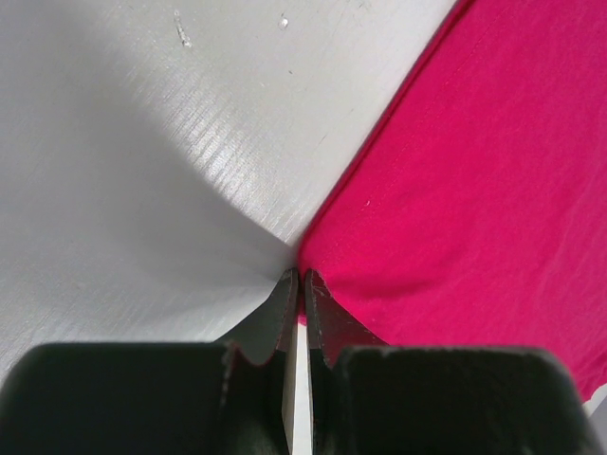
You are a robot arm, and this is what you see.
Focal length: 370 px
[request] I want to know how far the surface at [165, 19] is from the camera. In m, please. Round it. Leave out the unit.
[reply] 0.09
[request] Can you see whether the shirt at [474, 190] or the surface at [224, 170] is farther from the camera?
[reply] shirt at [474, 190]
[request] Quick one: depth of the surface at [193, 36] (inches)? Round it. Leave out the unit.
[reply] 4
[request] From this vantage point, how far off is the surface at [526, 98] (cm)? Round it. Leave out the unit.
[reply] 18
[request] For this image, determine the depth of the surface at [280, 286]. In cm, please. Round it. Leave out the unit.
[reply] 12
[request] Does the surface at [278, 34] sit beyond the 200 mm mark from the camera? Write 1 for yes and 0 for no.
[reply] 0
